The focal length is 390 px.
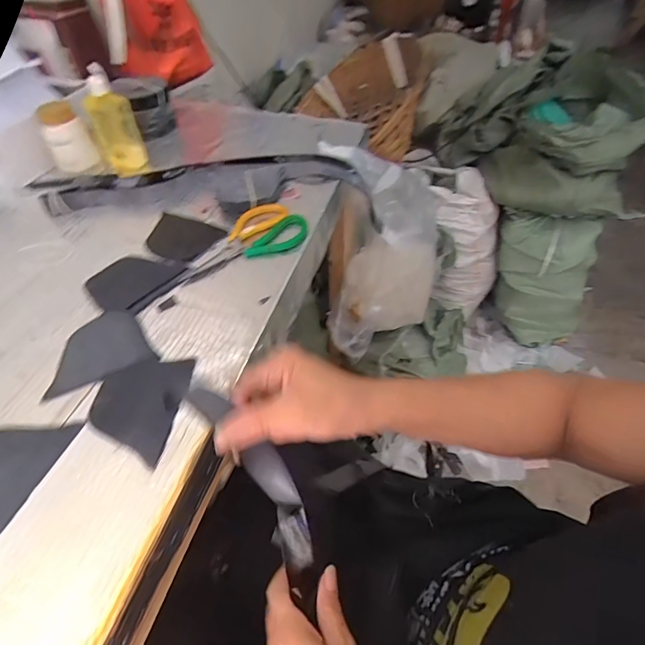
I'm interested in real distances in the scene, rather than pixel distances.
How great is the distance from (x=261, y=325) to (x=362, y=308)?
1.506 feet

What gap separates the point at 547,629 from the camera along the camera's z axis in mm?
233

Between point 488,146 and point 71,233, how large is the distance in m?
1.117

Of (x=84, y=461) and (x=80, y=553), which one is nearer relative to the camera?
(x=80, y=553)

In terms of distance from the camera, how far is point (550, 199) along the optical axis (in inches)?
42.09

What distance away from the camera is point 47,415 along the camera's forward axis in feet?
1.270

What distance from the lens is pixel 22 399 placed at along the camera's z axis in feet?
1.301

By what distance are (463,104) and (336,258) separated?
755mm

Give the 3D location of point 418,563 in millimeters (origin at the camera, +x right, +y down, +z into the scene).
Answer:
(102, 255, 414)

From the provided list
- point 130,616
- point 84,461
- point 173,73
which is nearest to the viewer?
point 130,616

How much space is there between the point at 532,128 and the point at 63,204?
1097 mm

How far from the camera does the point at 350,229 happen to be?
797mm

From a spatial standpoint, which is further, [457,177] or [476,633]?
[457,177]

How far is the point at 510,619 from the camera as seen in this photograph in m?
0.261

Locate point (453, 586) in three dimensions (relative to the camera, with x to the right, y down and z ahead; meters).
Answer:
(0.130, 0.262, 0.388)

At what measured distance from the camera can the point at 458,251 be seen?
113.5 cm

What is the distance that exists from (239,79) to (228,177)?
0.564 meters

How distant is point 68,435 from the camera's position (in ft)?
1.237

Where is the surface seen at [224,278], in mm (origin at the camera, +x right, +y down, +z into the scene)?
(-128, -58, 511)

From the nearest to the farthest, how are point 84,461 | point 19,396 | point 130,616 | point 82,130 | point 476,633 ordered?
point 476,633
point 130,616
point 84,461
point 19,396
point 82,130

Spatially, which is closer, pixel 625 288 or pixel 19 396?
pixel 19 396

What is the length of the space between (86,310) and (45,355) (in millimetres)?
68

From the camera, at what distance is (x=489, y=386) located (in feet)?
1.182
